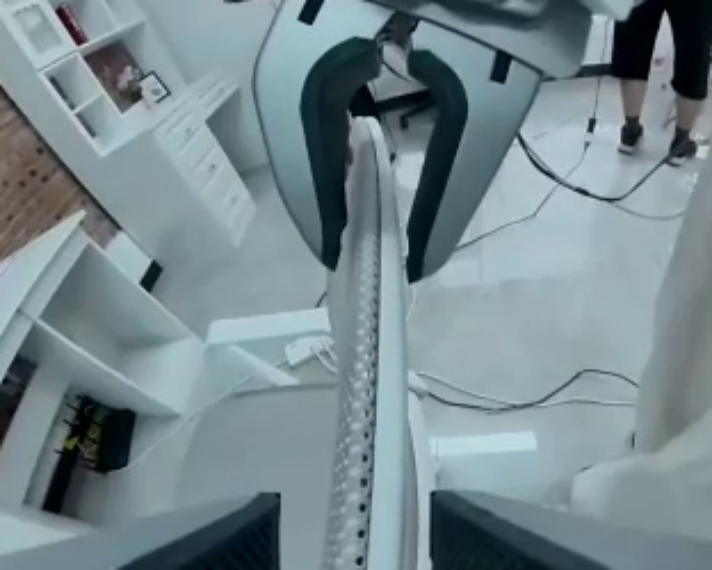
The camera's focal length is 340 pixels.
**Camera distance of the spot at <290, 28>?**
Roughly 100 mm.

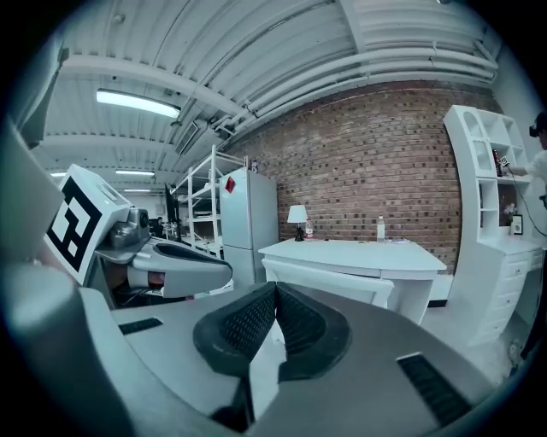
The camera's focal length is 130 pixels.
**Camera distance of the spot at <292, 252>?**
Roughly 956 mm.

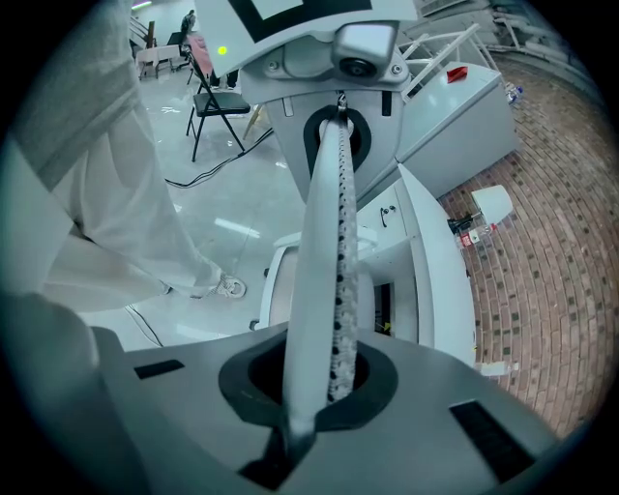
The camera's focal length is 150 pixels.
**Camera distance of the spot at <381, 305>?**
Roughly 1170 mm.

